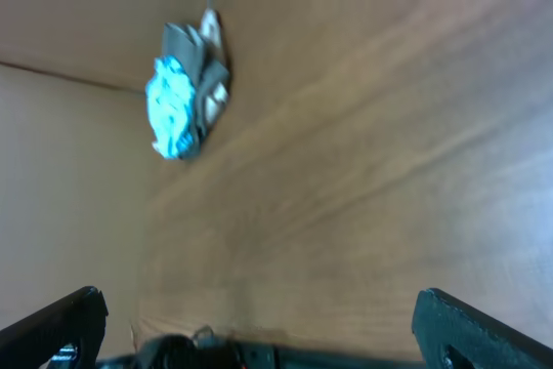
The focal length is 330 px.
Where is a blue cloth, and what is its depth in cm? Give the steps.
Location: (170, 88)
Opposite edges: (169, 56), (173, 158)
Size in the image = √((173 − 169)² + (158 − 56)²) = 102 px
Actual size ≈ 25.4 cm
Distance from the camera = focal length × actual size ÷ size in the image = 330 × 25.4 ÷ 102 = 82.2 cm
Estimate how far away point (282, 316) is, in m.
0.469
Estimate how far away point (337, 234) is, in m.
0.415
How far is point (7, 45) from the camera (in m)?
0.854
